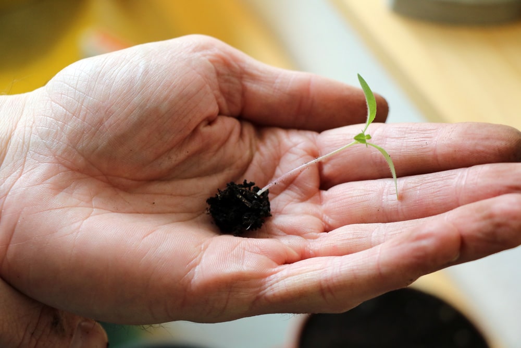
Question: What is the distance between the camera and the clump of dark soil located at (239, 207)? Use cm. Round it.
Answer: I'd estimate 26 cm.

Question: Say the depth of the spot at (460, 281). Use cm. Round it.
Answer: About 38 cm.

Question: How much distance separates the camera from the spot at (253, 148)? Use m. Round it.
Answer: Maybe 0.29 m.

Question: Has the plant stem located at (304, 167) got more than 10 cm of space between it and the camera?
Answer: yes

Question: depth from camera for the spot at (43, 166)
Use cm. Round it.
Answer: I'd say 25 cm.

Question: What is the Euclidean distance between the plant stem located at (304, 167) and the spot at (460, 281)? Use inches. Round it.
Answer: roughly 6 in

